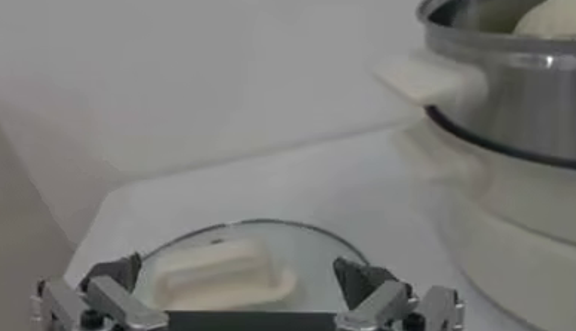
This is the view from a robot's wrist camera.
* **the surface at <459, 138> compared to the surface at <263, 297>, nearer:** surface at <459, 138>
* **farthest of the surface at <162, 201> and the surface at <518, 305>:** surface at <162, 201>
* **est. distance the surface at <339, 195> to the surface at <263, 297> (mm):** 206
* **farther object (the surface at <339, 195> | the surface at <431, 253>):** surface at <339, 195>
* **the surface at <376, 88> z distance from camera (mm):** 695
